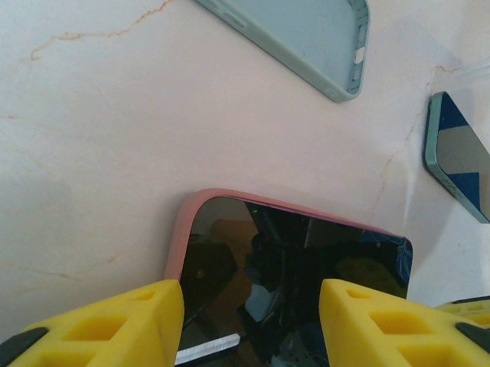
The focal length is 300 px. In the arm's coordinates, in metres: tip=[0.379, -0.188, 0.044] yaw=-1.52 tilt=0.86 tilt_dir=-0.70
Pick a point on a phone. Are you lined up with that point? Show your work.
Phone: at (456, 158)
Where the gripper would land if it went straight down: (215, 285)
Error right in the picture ≈ 0.231 m
Error up in the picture ≈ 0.074 m
Picture right, in the arm's axes = (cos(yaw), sin(yaw)) = (cos(-1.52), sin(-1.52)) = (0.051, -0.999)
Picture up, in the arm's axes = (-sin(yaw), cos(yaw)) = (0.999, 0.051)
Move = error right * picture right + error up * picture up = 0.231 * (0.051, -0.999) + 0.074 * (0.999, 0.051) = (0.086, -0.227) m
Target = tip + move = (0.379, -0.188) + (0.086, -0.227) = (0.465, -0.415) m
Distance to move = sqrt(0.086^2 + (-0.227)^2) = 0.243 m
Lined up (within 0.02 m)? 0.243 >= 0.02, so no
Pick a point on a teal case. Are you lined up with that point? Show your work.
Teal case: at (317, 37)
Where the gripper would land if it went straight down: (215, 285)
Error right in the picture ≈ 0.064 m
Error up in the picture ≈ 0.123 m
Picture right, in the arm's axes = (cos(yaw), sin(yaw)) = (cos(-1.52), sin(-1.52)) = (0.051, -0.999)
Picture up, in the arm's axes = (-sin(yaw), cos(yaw)) = (0.999, 0.051)
Move = error right * picture right + error up * picture up = 0.064 * (0.051, -0.999) + 0.123 * (0.999, 0.051) = (0.126, -0.058) m
Target = tip + move = (0.379, -0.188) + (0.126, -0.058) = (0.505, -0.246) m
Distance to move = sqrt(0.126^2 + (-0.058)^2) = 0.139 m
Lined up (within 0.02 m)? 0.139 >= 0.02, so no
